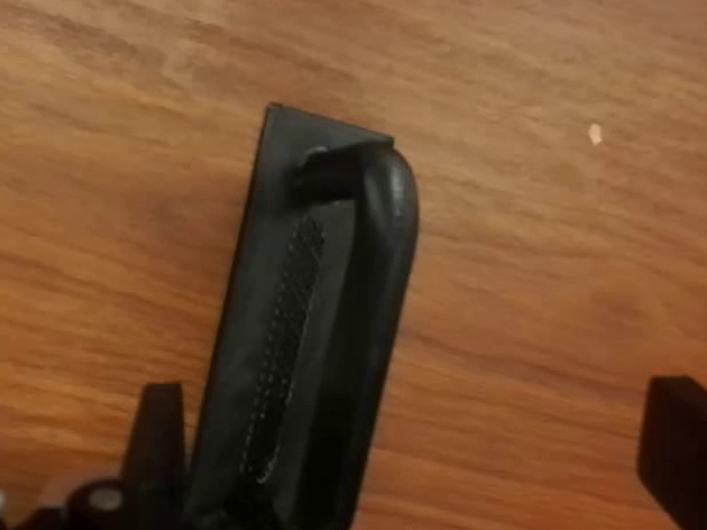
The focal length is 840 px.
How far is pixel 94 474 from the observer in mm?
200

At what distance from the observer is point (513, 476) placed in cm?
24.2

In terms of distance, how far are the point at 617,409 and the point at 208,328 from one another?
0.124 m

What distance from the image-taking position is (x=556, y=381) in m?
0.246

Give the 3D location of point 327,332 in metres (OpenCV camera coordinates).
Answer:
(-0.007, 0.017, 0.214)

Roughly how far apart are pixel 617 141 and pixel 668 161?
0.059 ft

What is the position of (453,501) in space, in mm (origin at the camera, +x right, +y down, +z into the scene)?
(28, 66, 236)

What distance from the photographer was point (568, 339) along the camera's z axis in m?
0.246

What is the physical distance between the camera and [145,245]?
0.664 ft

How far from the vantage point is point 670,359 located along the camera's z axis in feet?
0.849

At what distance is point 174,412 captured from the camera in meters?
0.138

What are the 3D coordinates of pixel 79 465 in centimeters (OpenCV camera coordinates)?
(-6.7, 4.9, 19.9)

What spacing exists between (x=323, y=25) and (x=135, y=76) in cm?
5.0

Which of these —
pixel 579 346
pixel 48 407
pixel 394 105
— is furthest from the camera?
pixel 579 346

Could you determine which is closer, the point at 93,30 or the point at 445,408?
the point at 93,30

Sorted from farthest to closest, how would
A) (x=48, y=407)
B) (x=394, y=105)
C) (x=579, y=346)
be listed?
(x=579, y=346)
(x=394, y=105)
(x=48, y=407)

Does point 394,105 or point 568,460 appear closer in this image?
point 394,105

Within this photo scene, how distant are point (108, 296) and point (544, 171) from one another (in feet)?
0.403

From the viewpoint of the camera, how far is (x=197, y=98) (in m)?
0.206

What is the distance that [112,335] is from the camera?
20.0 centimetres

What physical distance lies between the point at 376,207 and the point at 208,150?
6.0 cm

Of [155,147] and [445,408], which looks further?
[445,408]

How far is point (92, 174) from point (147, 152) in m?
0.014
